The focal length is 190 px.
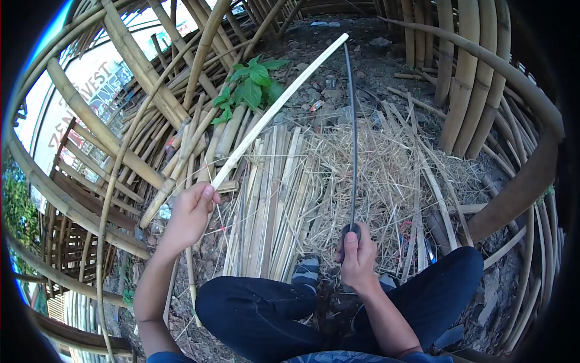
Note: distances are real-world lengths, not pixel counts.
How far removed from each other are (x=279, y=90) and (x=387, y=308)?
1.20 meters

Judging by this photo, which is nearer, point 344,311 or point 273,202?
point 344,311

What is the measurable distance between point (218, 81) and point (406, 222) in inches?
85.66

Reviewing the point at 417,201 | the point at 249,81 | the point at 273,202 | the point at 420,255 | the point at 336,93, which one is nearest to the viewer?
the point at 420,255

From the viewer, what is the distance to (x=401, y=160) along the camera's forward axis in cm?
71.6

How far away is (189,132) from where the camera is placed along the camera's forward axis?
106.9cm

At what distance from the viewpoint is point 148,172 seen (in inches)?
39.37

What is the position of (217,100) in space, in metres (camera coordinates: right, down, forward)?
(-0.481, -0.592, 1.125)

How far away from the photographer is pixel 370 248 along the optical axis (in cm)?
27.3

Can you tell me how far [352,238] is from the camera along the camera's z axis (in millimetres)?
266

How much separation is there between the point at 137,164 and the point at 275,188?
0.96m

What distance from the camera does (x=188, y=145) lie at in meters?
0.99

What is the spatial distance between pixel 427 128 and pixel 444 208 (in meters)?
0.56

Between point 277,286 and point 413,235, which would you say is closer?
point 277,286

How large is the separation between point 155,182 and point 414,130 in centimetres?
155.5

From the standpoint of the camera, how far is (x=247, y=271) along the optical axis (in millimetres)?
683

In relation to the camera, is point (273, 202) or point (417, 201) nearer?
point (417, 201)

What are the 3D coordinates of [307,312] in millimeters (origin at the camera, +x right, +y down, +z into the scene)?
(67, 411, 502)

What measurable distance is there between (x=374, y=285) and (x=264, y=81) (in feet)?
3.64

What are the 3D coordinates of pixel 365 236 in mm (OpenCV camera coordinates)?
(130, 84, 282)

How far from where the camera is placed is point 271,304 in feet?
1.10

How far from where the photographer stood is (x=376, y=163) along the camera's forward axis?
736 millimetres

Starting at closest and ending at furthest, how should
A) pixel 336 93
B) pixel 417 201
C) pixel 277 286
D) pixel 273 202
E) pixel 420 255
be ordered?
pixel 277 286 → pixel 420 255 → pixel 417 201 → pixel 273 202 → pixel 336 93
